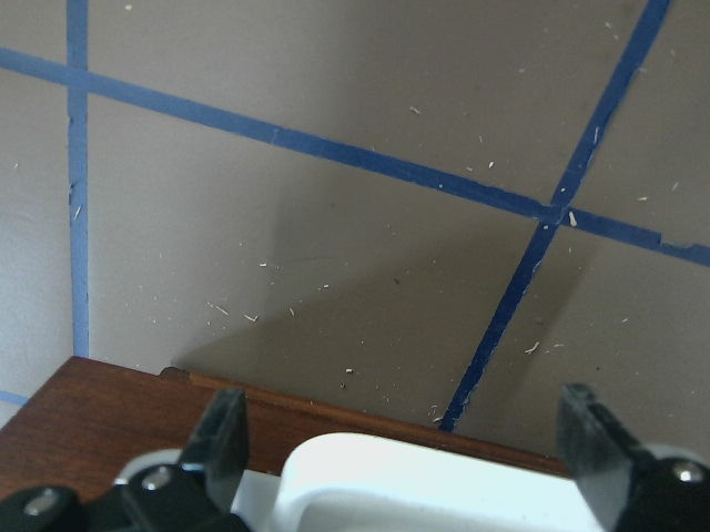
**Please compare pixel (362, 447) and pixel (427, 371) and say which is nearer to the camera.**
pixel (362, 447)

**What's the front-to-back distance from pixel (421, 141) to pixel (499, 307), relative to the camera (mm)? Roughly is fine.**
39

